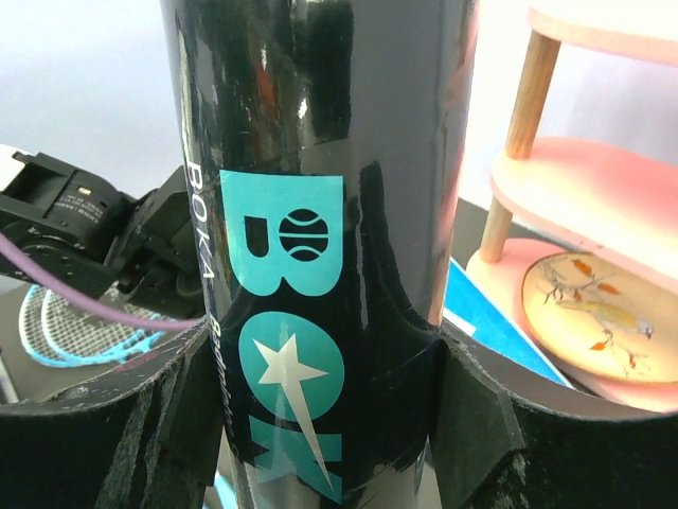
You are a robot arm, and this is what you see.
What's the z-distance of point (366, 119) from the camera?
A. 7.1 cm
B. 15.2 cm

A

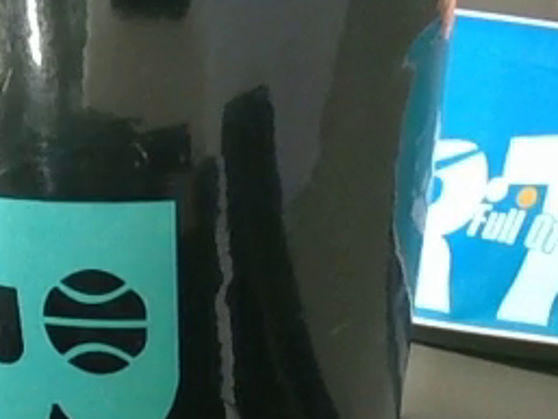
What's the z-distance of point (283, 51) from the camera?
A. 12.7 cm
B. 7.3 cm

B

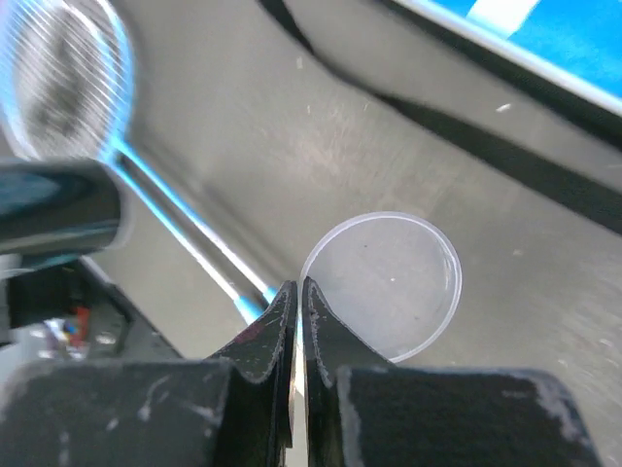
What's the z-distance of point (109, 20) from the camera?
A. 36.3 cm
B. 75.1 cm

A

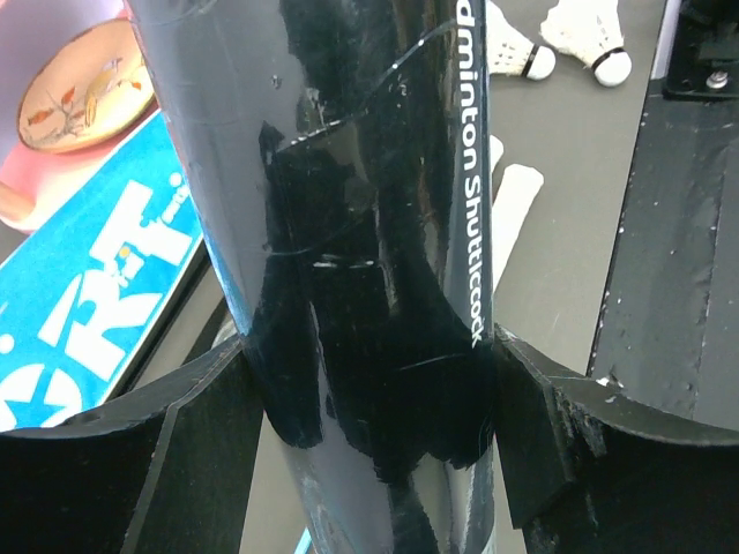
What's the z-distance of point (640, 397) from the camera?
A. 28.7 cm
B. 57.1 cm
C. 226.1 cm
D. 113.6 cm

A

